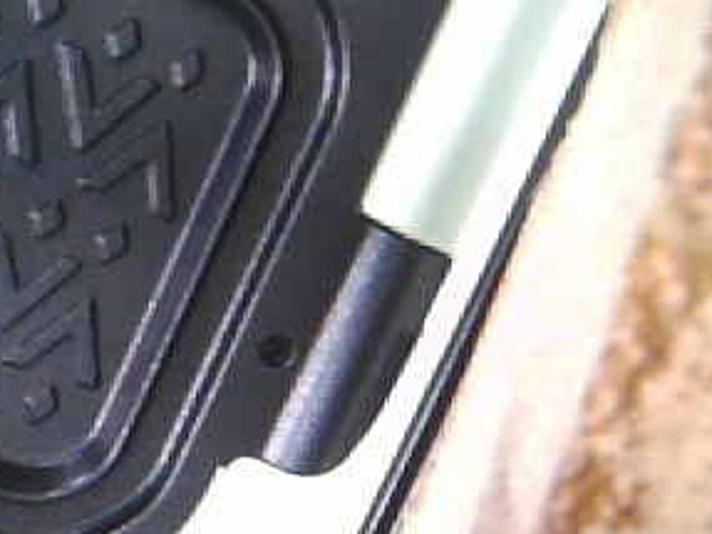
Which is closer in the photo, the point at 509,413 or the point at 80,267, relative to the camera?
the point at 509,413

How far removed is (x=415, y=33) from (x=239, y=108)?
0.034 metres

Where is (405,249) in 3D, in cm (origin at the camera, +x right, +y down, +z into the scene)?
(0.9, -0.3, 22.9)

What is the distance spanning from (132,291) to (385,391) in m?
0.050

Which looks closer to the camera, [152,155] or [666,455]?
[666,455]

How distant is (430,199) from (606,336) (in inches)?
5.17

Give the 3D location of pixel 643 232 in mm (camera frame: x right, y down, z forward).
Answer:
(22, -3, 93)

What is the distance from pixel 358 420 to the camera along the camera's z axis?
0.235 metres

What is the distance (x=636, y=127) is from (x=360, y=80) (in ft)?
0.394

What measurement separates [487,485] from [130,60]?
0.118 meters

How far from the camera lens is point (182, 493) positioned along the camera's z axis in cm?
23.2

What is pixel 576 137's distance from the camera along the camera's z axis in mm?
130

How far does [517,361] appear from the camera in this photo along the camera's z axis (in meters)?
0.124

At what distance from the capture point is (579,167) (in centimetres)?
12.2

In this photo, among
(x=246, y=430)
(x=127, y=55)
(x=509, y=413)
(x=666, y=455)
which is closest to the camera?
(x=666, y=455)

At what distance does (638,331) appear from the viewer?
0.304 feet

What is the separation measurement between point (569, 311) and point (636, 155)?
0.015 metres

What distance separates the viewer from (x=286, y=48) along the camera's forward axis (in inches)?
8.54

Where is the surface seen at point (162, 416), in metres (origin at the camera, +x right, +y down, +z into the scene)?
(-0.036, 0.028, 0.229)

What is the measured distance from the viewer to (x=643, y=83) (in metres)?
0.108

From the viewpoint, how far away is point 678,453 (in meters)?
0.092

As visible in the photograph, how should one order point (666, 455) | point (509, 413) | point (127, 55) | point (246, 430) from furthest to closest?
point (246, 430) > point (127, 55) > point (509, 413) > point (666, 455)

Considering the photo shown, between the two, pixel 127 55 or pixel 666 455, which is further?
pixel 127 55
